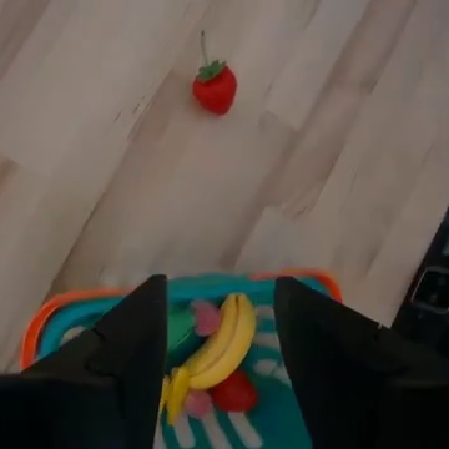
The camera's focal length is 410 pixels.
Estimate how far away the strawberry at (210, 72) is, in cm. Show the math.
Actual size ≈ 3.2 cm
Opposite edges: (198, 71), (235, 76)
Size in pixels = √((235 - 198)² + (76 - 71)²) = 37 px
Depth = focal length × actual size / size in pixels = 410 × 3.2 / 37 = 35.5 cm
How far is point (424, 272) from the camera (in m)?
0.43
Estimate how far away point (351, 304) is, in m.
0.42
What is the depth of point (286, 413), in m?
0.35
